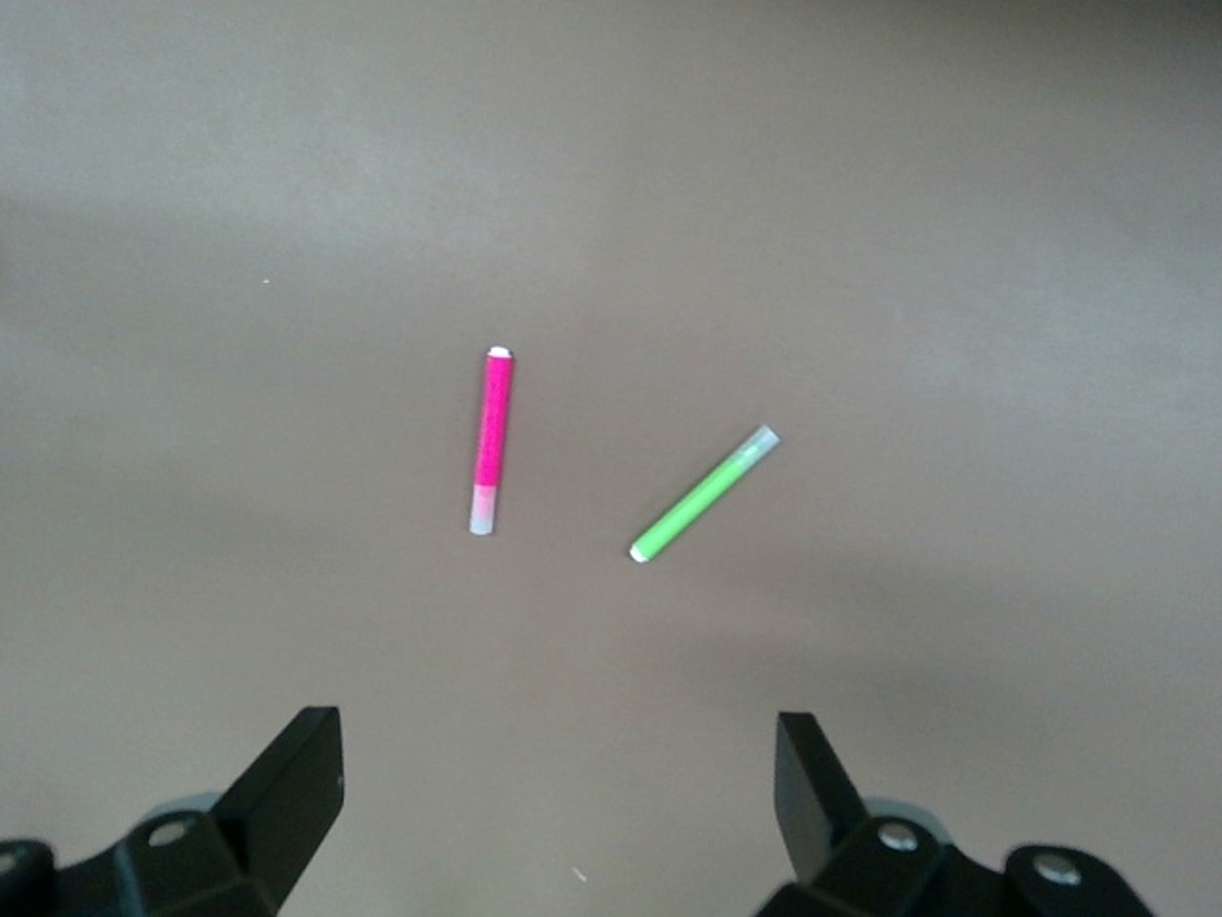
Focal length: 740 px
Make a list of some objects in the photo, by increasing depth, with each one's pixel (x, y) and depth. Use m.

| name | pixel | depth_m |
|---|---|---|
| pink marker | [499, 363] | 0.511 |
| green marker | [755, 447] | 0.517 |

